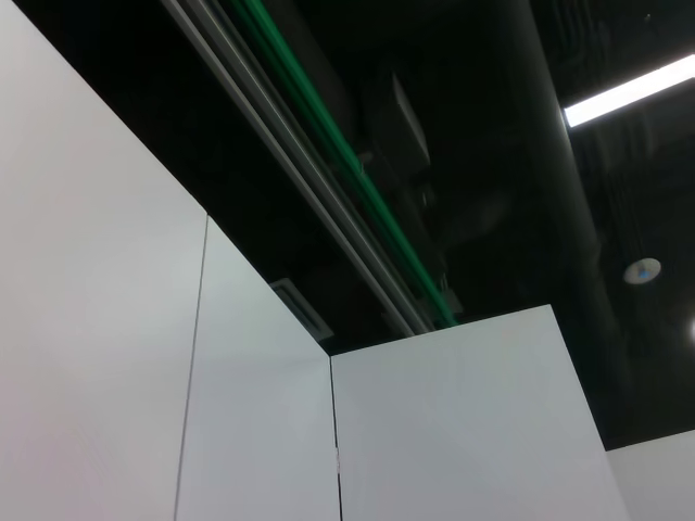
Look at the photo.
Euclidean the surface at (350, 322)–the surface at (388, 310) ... 0.41 m
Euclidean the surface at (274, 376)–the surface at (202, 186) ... 1.86 m
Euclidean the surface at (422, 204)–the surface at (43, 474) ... 2.94 m
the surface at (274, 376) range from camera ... 0.94 m
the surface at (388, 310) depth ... 3.05 m
